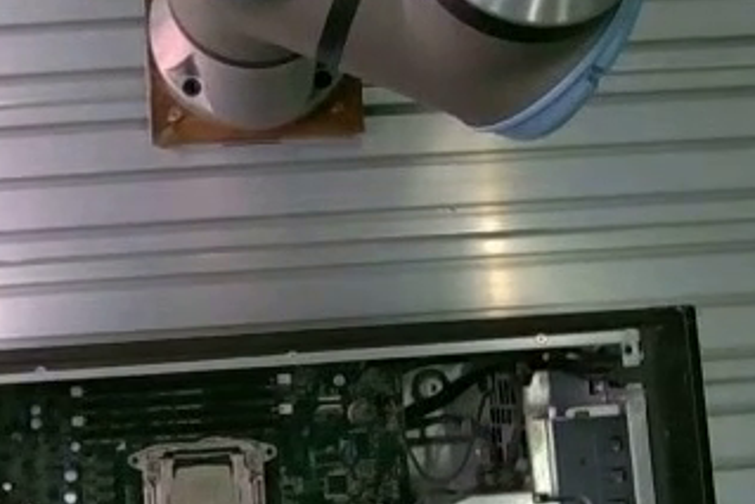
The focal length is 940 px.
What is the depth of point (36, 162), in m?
0.70
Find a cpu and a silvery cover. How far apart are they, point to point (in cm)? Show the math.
Cpu: at (207, 498), depth ≈ 64.6 cm
Silvery cover: at (152, 502), depth ≈ 64.7 cm
Gap in the image plane ≈ 3.8 cm
Depth gap = 64.7 - 64.6 = 0.1 cm
Distance = √(gap in the image plane² + depth gap²) = √(3.8² + 0.1²) = 3.8 cm
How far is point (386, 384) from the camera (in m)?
0.67
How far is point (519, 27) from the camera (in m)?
0.44
